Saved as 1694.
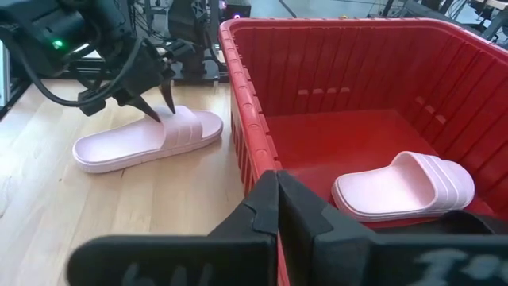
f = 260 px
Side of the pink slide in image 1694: left.
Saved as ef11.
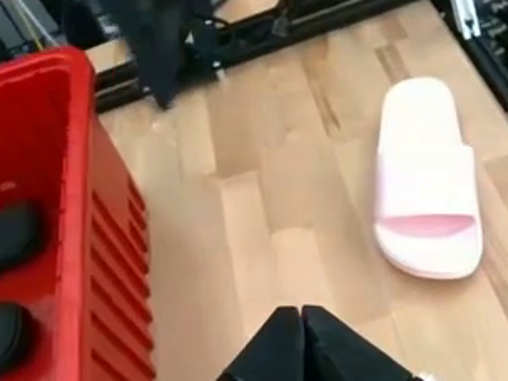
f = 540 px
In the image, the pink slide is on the right.
